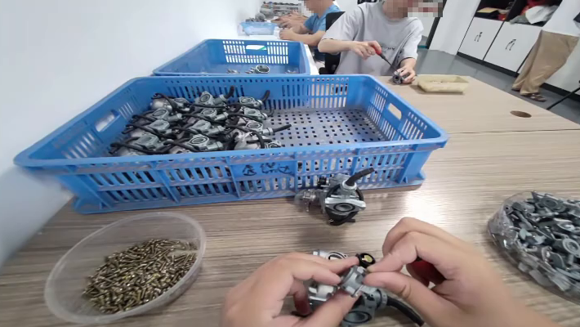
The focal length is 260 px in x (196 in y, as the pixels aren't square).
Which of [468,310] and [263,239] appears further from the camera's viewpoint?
[263,239]

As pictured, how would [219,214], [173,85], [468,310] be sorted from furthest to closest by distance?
[173,85]
[219,214]
[468,310]

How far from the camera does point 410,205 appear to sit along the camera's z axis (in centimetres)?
43.8

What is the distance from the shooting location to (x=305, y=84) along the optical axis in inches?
27.80

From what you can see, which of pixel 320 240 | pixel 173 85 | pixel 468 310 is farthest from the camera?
pixel 173 85

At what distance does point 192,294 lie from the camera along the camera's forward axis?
0.334 meters

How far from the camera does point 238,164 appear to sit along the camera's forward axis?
0.381 metres

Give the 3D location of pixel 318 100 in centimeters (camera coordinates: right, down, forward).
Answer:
(8.9, -24.8, 75.0)

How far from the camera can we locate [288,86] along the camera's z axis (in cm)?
69.8

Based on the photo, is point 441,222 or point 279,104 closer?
point 441,222

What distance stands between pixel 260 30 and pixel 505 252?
220.9 cm

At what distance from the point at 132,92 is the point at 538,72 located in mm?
3693

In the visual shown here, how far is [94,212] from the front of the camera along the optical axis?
0.457 metres

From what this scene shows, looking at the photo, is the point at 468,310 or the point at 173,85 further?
the point at 173,85

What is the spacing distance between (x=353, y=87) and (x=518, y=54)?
14.539ft

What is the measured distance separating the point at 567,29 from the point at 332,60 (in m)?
2.384

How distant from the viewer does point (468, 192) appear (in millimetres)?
457

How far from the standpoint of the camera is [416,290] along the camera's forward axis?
0.638ft

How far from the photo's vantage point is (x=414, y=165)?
0.427 meters

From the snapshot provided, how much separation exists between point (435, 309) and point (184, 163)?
1.132 feet

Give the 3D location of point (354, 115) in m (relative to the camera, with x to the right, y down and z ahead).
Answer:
(0.184, -0.180, 0.705)

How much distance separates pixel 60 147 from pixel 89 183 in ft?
0.298

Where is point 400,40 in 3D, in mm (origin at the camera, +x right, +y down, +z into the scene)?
(571, -841, 1216)
